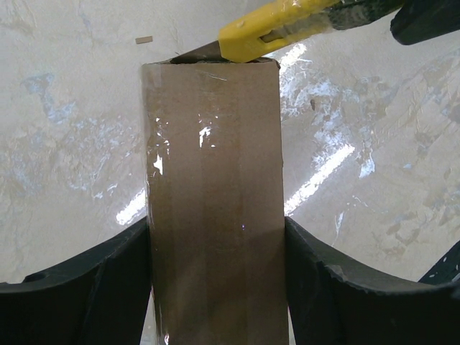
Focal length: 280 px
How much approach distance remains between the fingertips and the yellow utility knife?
23 millimeters
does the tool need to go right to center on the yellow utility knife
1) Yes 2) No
1) Yes
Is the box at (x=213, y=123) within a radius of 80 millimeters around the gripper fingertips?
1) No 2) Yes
2) Yes
